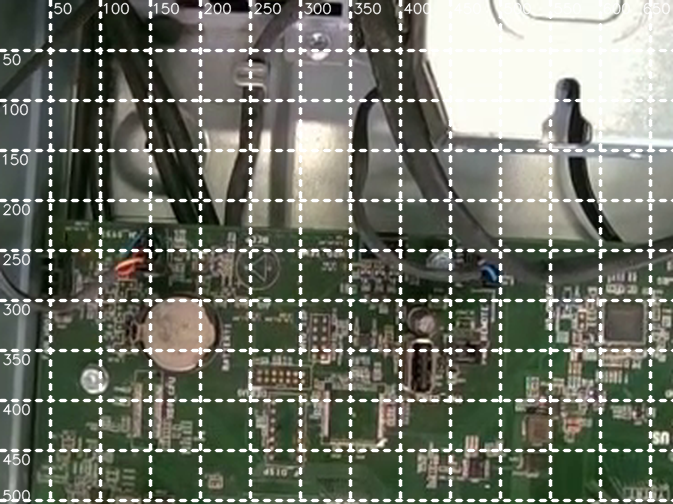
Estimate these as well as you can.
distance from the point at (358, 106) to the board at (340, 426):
93 millimetres
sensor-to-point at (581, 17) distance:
121 millimetres
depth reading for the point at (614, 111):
121 millimetres
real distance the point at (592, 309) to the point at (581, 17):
101 millimetres
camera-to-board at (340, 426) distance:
198 millimetres
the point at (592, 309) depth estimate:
201 millimetres
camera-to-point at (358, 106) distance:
216 millimetres
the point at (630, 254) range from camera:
194 millimetres
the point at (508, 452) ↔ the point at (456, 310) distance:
41 millimetres
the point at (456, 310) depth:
200 millimetres
